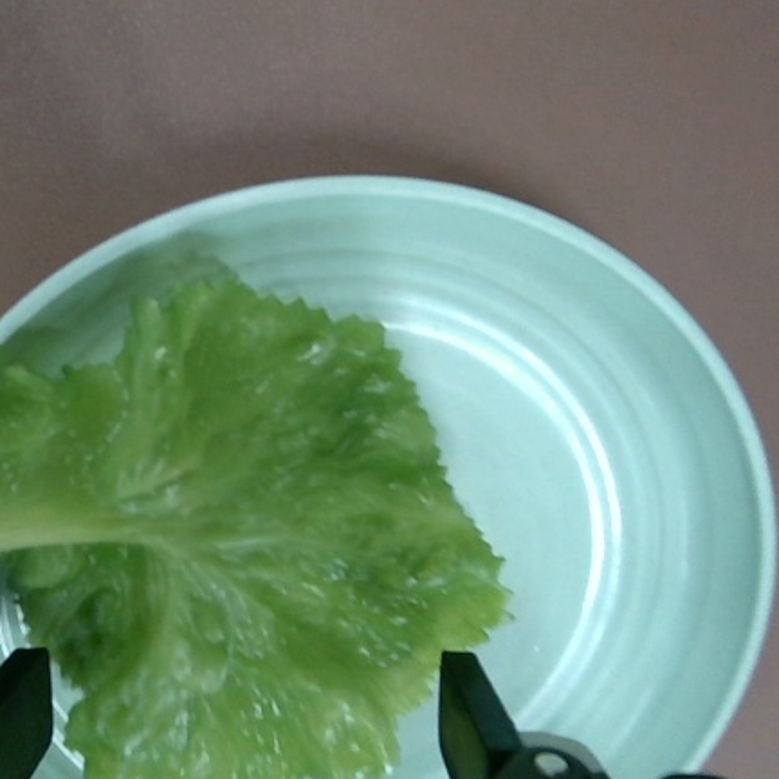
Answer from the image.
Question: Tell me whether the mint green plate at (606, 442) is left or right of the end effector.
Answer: right

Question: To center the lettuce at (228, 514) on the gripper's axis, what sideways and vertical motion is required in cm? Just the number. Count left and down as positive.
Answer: (0.2, -4.6)

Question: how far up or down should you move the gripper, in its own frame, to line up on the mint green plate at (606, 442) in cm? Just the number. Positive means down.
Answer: -5.9

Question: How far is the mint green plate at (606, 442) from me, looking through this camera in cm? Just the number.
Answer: 16.4

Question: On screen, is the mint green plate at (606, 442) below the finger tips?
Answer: no

